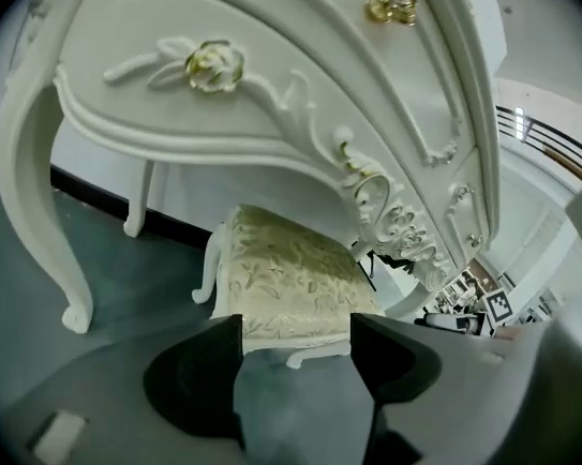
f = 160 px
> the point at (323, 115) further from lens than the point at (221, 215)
no
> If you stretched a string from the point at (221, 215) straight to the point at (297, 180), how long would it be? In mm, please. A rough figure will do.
315mm
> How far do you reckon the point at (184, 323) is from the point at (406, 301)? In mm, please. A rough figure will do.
764mm
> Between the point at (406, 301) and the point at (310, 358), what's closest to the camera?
the point at (406, 301)
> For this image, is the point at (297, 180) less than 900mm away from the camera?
yes
